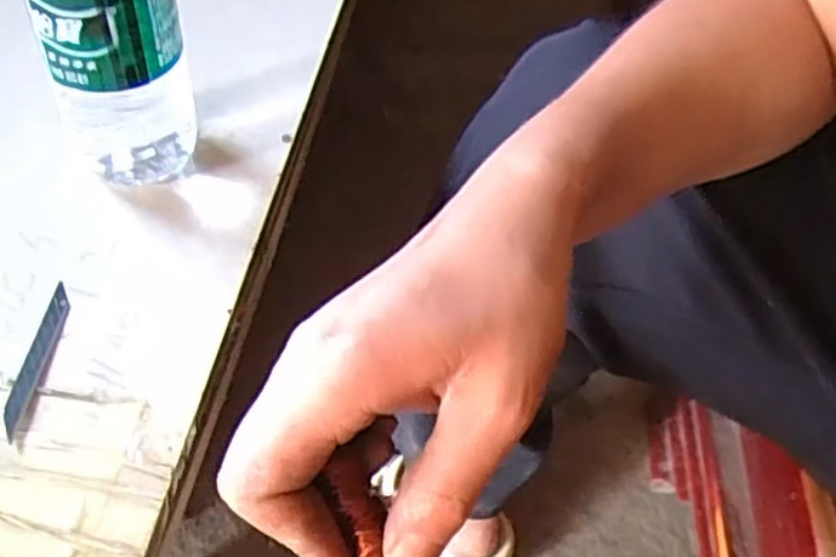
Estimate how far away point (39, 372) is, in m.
0.333
